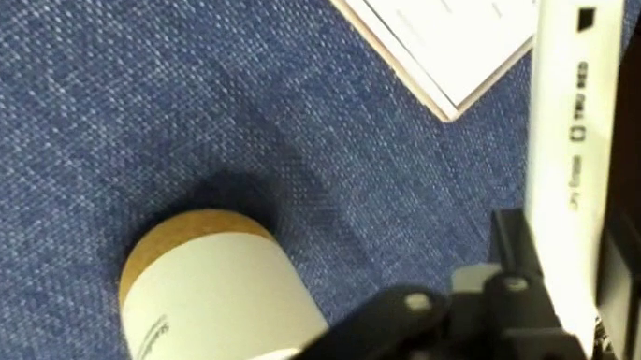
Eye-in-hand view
From where this photo was taken, how far away is the cup seen at (x=221, y=317) in inches? Tell me briefly.
I'd estimate 11.7 inches.

From where this photo was taken, how far away is the surface at (x=337, y=223) in inches? Tell me briefly.
I'd estimate 16.1 inches.

From where this photo was taken, how far away is the surface at (x=14, y=341) in inches? Tell me briefly.
I'd estimate 14.7 inches.

From where this photo was taken, how far away is the white marker seen at (x=576, y=93) in inches? Tell me briefly.
I'd estimate 5.5 inches.

From where this photo was taken, how far away is the surface at (x=373, y=324) in inches? Tell me briefly.
I'd estimate 4.5 inches.

From where this photo was taken, how far away is the surface at (x=571, y=264) in inches? Tell me briefly.
I'd estimate 5.9 inches.

Of the surface at (x=400, y=249) and the surface at (x=91, y=313), is the latter farther from the camera?
no

